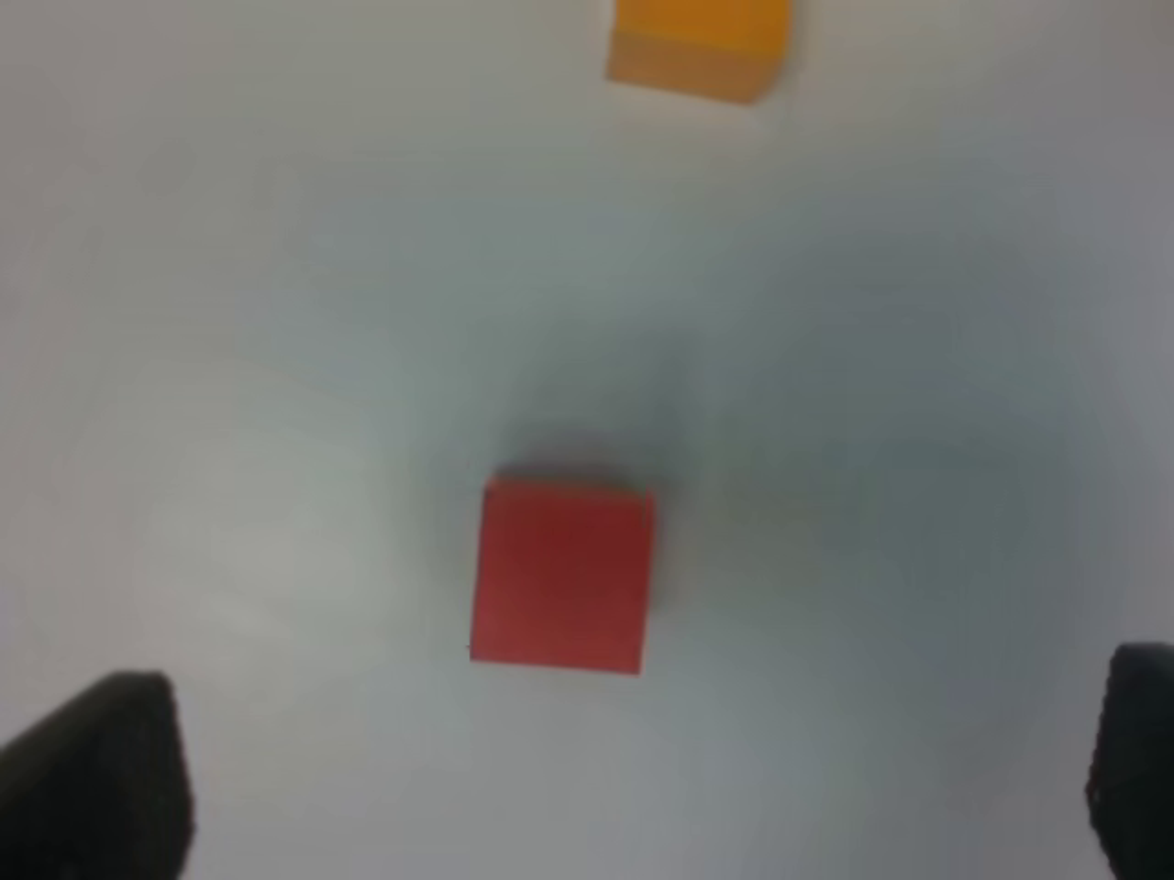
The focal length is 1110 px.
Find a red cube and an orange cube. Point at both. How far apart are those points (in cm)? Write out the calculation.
Red cube: at (564, 578), depth ≈ 25.1 cm
Orange cube: at (697, 44), depth ≈ 25.2 cm
Gap across the image ≈ 12.4 cm
Depth gap = 25.2 - 25.1 = 0.1 cm
Total distance = √(gap across the image² + depth gap²) = √(12.4² + 0.1²) = 12.4 cm
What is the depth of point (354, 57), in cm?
28.7
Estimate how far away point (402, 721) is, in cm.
28.7
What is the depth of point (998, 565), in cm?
29.7
